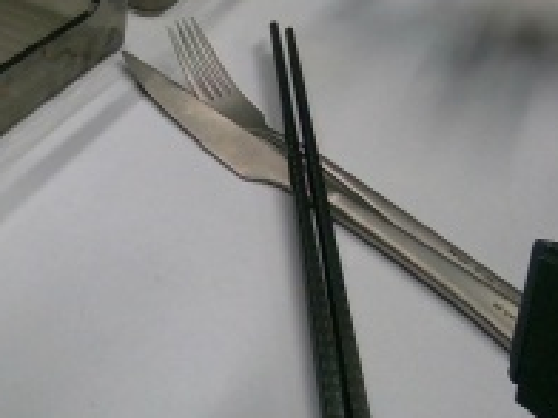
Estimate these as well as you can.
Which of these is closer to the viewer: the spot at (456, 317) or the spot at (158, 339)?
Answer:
the spot at (158, 339)
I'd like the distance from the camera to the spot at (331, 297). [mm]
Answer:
about 215 mm
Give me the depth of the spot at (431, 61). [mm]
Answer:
about 365 mm
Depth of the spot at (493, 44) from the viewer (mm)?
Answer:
about 395 mm
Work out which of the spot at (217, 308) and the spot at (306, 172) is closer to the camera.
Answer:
the spot at (217, 308)
